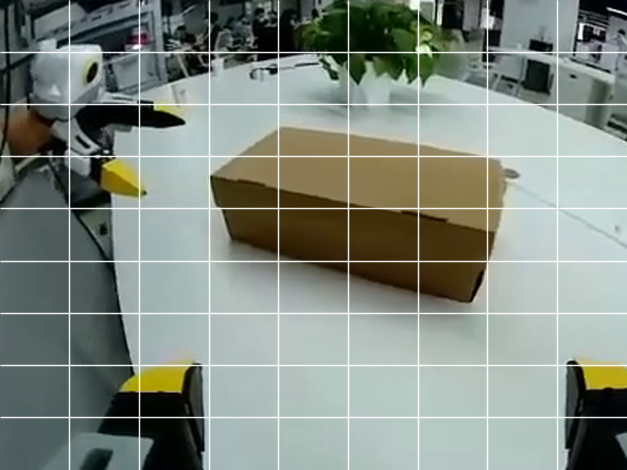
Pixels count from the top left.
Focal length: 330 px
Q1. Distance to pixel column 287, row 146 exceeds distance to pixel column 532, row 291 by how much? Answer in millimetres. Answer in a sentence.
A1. Depth-wise, pixel column 287, row 146 exceeds pixel column 532, row 291 by 109 mm.

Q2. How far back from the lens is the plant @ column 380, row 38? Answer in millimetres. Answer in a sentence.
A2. From the look of it, the plant @ column 380, row 38 is 654 mm from the camera.

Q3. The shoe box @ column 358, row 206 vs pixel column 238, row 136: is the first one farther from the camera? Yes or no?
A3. No

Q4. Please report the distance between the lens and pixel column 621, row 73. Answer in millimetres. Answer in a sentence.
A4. Pixel column 621, row 73 has a depth from the camera of 1649 mm.

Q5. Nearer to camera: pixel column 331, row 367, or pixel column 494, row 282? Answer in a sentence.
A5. Of pixel column 331, row 367 and pixel column 494, row 282, nearest the camera position is pixel column 331, row 367.

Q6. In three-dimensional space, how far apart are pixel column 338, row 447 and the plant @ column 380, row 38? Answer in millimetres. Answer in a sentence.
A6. Measured point to point, pixel column 338, row 447 and the plant @ column 380, row 38 are 758 mm apart.

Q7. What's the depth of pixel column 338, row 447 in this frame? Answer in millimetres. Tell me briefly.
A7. The depth of pixel column 338, row 447 is 206 mm.

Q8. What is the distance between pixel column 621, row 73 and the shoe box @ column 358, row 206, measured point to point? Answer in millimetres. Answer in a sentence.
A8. Measured in 3D, the distance from pixel column 621, row 73 to the shoe box @ column 358, row 206 is 3132 mm.

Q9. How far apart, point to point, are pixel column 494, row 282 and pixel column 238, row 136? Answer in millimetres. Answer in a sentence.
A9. Measured point to point, pixel column 494, row 282 and pixel column 238, row 136 are 601 mm apart.

